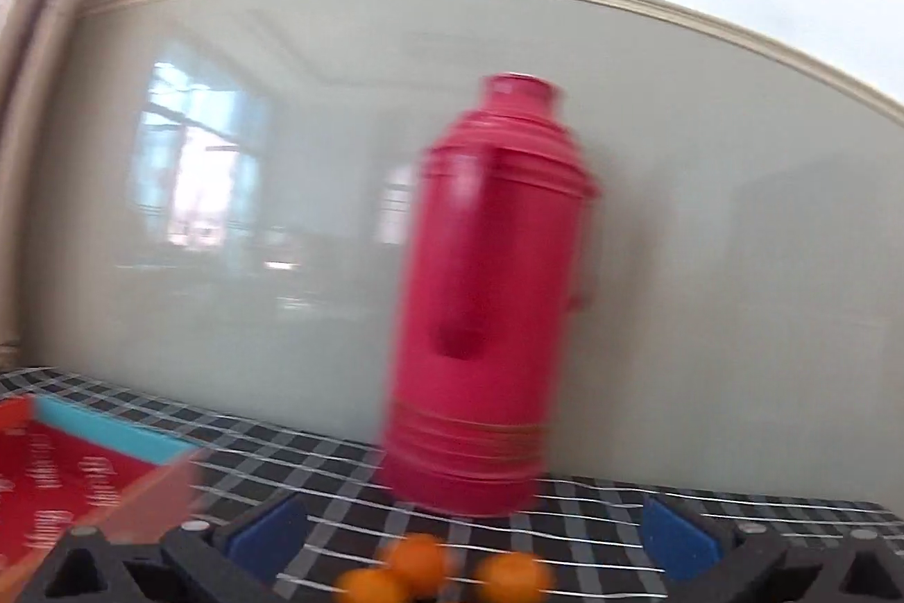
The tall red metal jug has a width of 12.7 centimeters.
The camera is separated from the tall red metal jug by 34.2 centimeters.
